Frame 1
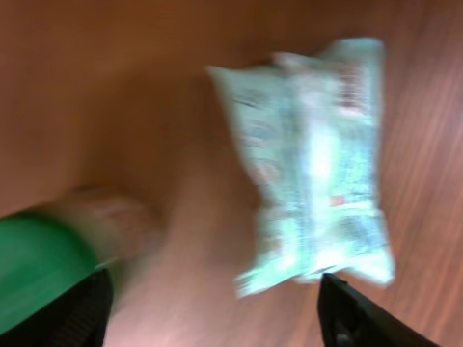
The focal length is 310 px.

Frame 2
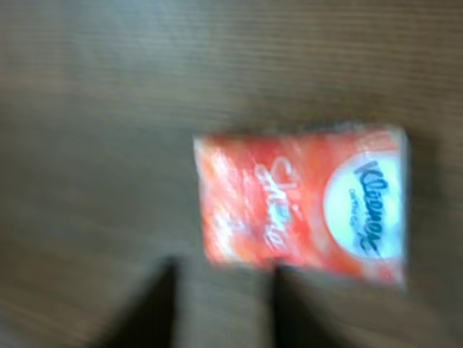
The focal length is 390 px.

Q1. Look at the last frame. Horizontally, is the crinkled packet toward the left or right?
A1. right

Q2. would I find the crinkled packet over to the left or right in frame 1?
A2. right

